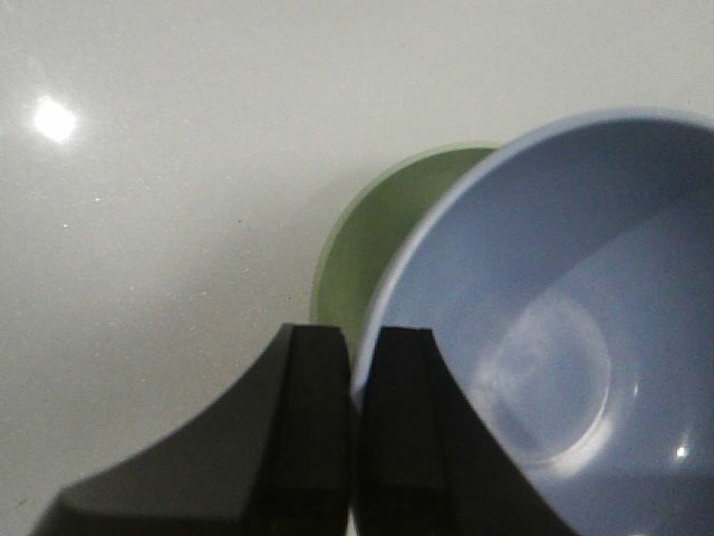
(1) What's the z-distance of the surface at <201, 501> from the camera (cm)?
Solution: About 6.3 cm.
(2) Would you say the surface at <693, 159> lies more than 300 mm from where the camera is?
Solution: No.
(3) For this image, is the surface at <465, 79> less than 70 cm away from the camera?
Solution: Yes.
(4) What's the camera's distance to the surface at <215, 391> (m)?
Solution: The surface at <215, 391> sits about 0.253 m away.
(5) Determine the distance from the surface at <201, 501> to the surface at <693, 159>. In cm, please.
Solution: Roughly 13.7 cm in a straight line.
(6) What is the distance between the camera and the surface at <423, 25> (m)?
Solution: Roughly 0.282 m.
